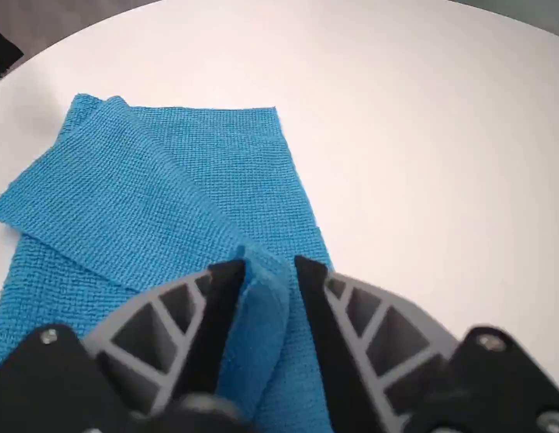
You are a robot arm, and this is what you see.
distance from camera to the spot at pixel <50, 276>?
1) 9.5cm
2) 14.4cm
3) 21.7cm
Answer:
2
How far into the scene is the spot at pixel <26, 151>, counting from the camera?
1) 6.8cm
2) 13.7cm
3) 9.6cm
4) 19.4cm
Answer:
4
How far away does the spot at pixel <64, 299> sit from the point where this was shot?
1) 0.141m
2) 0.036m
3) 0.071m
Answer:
1
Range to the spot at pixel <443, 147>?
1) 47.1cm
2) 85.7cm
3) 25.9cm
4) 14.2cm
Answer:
3
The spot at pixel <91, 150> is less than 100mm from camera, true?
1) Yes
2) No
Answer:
2
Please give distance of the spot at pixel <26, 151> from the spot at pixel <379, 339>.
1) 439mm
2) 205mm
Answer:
2
